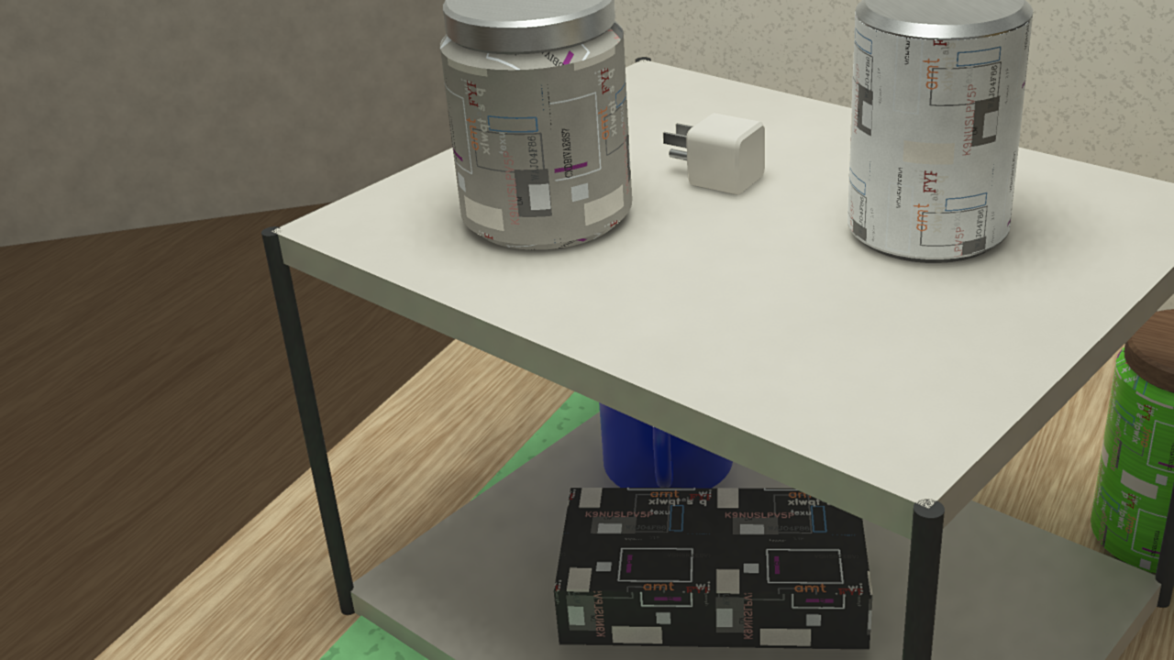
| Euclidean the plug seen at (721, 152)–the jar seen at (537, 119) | 11 cm |
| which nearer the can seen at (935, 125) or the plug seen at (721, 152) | the can |
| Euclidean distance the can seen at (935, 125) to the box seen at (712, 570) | 28 cm |
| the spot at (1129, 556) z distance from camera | 79 cm |
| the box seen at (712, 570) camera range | 73 cm |
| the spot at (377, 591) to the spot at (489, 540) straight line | 8 cm |
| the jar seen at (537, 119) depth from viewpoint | 60 cm |
